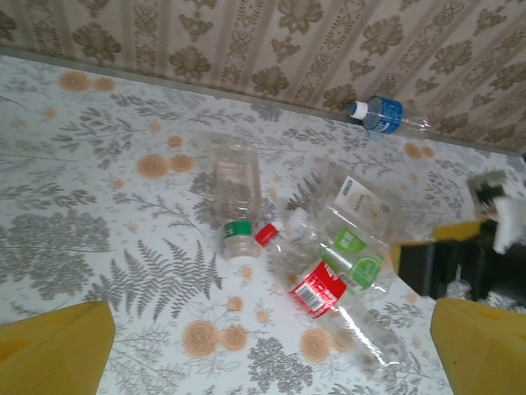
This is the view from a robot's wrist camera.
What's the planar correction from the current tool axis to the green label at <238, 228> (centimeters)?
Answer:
The in-plane displacement from the gripper axis to the green label at <238, 228> amounts to 3.6 centimeters left and 13.6 centimeters down.
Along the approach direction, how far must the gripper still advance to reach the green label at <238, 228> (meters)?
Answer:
The approach depth from the fingertips to the green label at <238, 228> is about 0.273 meters.
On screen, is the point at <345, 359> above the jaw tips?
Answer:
No.
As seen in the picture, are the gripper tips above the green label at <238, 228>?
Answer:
No.
